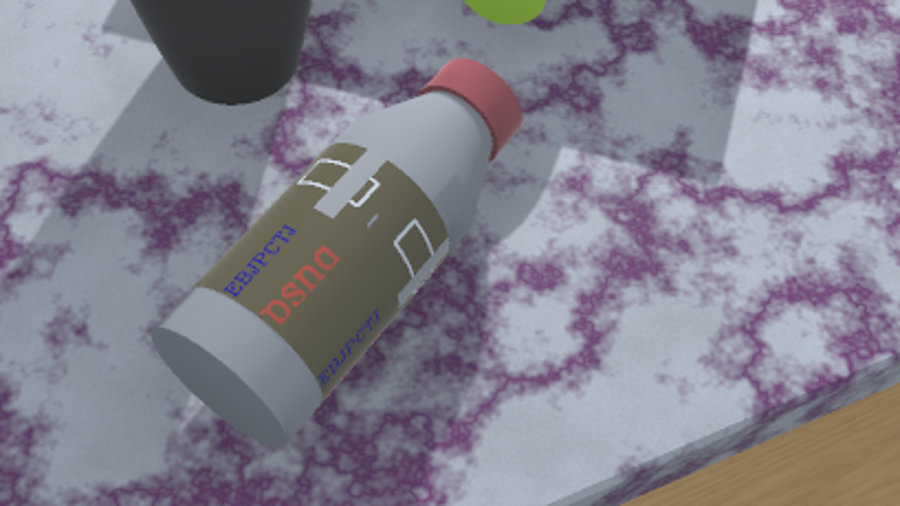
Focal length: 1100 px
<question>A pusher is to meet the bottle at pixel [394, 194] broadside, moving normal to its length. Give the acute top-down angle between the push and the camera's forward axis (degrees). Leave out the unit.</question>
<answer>55</answer>
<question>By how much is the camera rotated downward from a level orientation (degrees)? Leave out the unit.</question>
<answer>58</answer>
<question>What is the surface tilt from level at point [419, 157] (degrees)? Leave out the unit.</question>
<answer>18</answer>
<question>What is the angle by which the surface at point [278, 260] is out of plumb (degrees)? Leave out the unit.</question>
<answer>85</answer>
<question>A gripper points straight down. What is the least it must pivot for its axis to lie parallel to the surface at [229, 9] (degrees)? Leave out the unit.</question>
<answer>6</answer>
